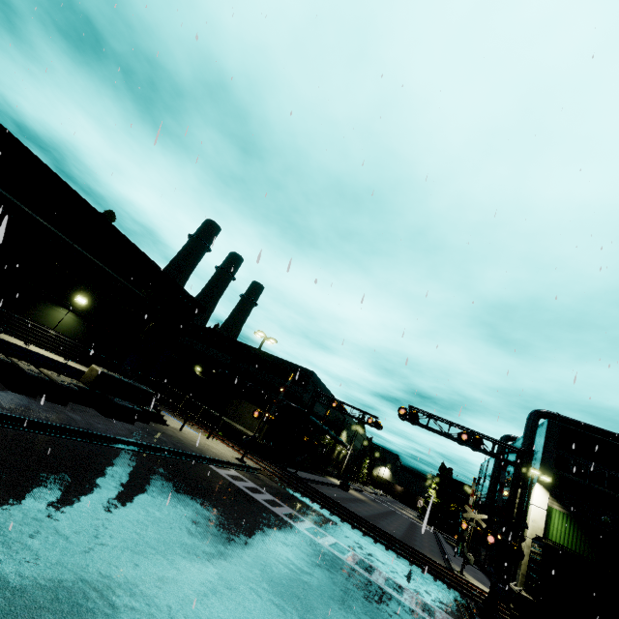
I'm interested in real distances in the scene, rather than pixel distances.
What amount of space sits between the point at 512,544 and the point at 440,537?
46267mm

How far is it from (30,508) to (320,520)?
56.0ft

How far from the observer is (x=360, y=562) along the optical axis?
49.7ft

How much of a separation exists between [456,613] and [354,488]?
48.2 meters

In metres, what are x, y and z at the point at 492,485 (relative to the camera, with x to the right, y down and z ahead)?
(22.91, 21.94, 38.69)

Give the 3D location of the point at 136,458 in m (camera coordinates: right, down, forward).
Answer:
(-7.20, 6.24, 12.91)

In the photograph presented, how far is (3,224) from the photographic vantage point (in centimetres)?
220

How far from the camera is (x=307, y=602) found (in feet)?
28.6

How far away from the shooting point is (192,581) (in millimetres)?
6961

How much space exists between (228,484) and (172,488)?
5.53 metres

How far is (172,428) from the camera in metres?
21.9

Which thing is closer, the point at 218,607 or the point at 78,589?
the point at 78,589

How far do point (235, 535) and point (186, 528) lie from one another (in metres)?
2.15

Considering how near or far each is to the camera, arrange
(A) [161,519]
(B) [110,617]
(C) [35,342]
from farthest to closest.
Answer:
(C) [35,342], (A) [161,519], (B) [110,617]

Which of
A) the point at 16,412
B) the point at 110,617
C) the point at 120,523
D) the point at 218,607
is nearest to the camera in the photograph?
the point at 110,617

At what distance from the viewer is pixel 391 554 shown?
19875 mm

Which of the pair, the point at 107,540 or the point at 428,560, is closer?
the point at 107,540

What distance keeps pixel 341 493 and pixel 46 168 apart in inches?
1787

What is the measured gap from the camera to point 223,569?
813 cm

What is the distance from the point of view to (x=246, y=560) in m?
9.24

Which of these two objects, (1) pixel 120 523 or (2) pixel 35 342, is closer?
(1) pixel 120 523

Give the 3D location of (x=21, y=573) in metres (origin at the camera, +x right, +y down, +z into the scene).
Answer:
(-4.58, 4.20, 4.93)

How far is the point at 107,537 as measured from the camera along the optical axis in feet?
22.7
